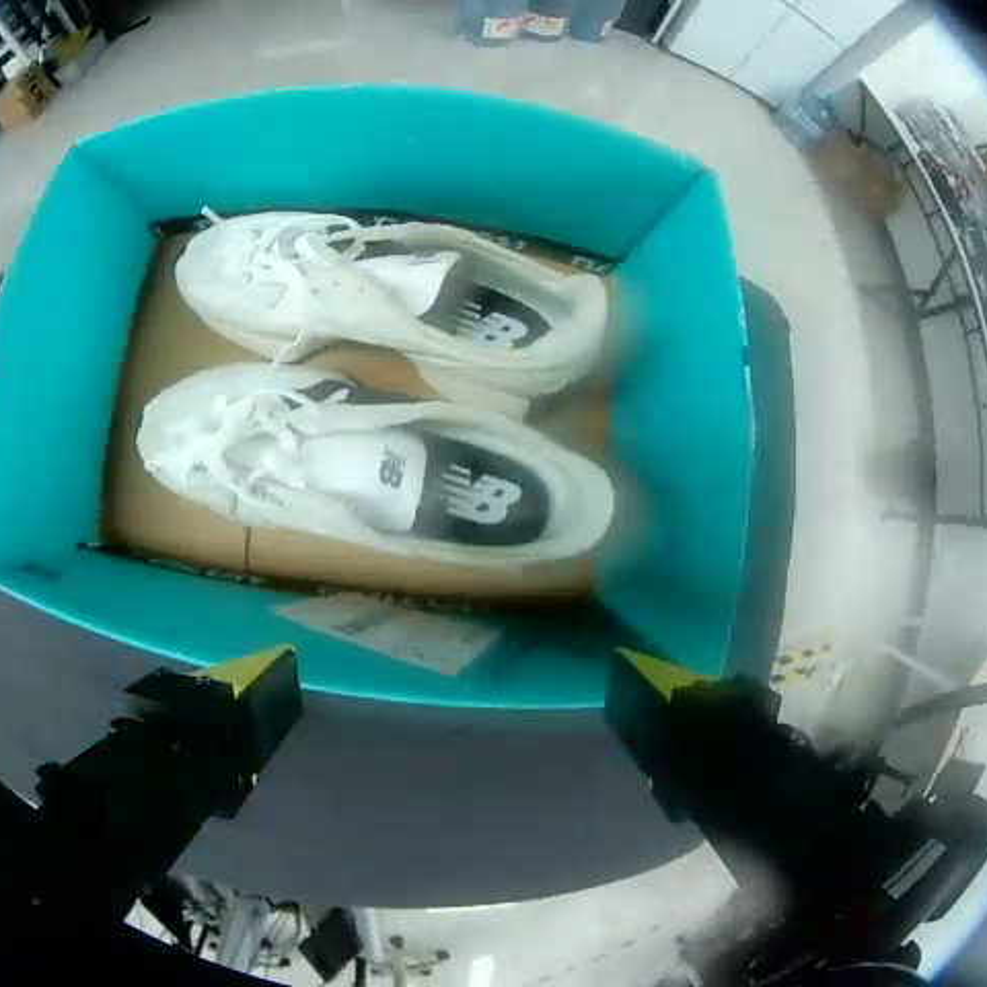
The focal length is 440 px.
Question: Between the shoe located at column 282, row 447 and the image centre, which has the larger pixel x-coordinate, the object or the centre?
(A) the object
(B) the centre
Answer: (B)

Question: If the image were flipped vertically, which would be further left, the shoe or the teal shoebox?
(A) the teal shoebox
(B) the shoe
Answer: (B)

